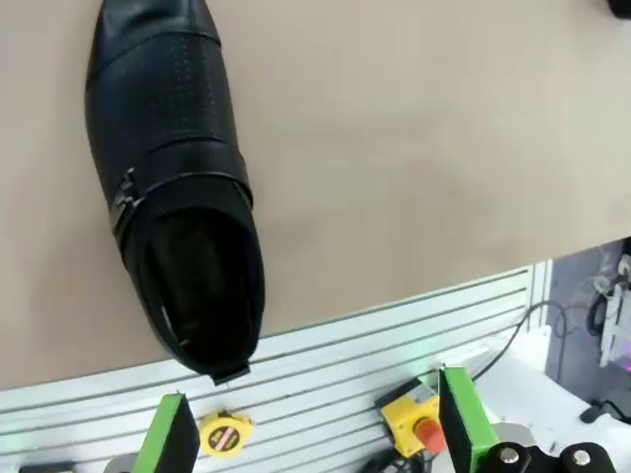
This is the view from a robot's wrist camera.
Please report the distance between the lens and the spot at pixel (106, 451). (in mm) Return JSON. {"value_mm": 466}
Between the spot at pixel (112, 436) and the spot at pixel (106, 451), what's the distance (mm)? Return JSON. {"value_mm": 26}
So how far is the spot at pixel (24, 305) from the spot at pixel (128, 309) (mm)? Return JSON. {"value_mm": 80}
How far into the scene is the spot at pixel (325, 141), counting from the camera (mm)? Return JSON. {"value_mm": 340}
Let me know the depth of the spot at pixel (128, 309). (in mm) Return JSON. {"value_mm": 310}
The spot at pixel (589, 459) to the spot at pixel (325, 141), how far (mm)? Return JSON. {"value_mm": 289}
